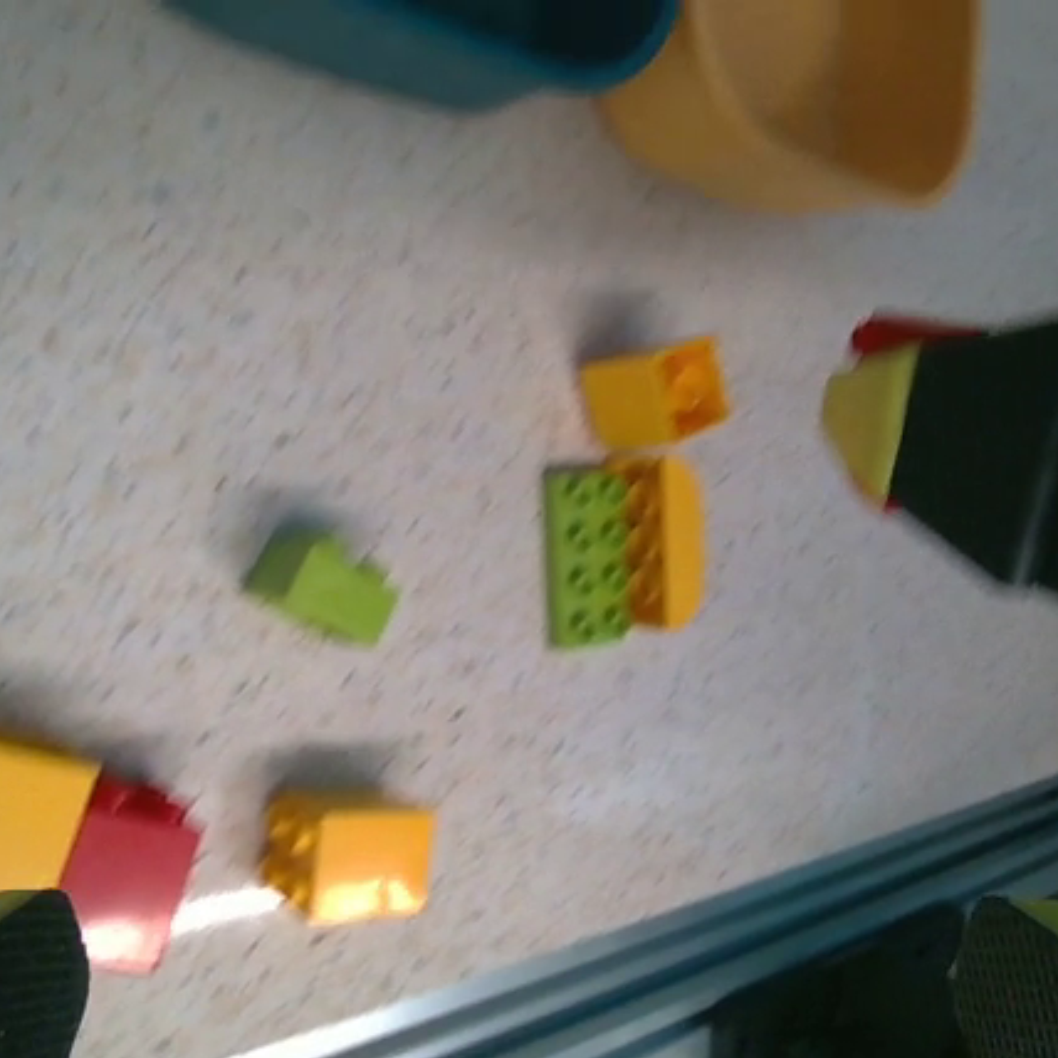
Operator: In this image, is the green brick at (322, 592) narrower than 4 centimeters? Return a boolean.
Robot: true
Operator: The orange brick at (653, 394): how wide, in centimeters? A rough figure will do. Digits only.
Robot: 3
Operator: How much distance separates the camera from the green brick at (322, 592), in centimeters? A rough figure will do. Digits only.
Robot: 27
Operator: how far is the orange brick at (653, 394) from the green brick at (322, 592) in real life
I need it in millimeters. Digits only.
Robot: 133
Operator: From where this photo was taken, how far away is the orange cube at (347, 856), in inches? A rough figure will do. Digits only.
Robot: 11
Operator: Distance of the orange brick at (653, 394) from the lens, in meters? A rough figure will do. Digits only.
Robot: 0.32
